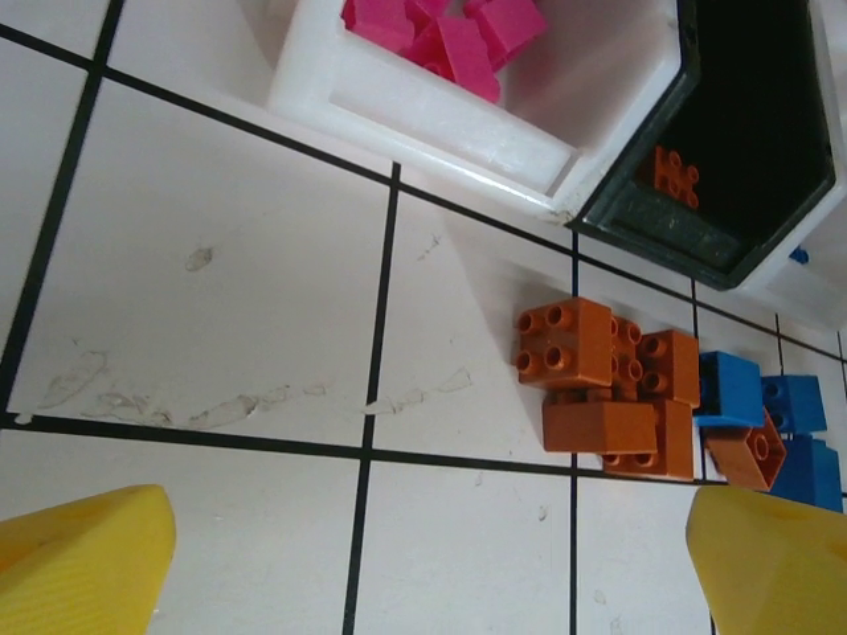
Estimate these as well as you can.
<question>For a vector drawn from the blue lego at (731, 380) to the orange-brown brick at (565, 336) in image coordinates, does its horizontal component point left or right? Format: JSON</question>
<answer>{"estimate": "left"}</answer>
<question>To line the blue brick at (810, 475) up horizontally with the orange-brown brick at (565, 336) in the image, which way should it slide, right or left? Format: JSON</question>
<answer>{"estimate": "left"}</answer>
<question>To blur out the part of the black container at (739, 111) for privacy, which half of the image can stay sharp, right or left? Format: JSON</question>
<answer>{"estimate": "left"}</answer>
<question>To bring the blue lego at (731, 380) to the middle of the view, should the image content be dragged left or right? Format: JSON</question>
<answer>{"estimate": "left"}</answer>
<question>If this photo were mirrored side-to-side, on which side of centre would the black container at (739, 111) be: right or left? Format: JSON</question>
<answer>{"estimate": "left"}</answer>
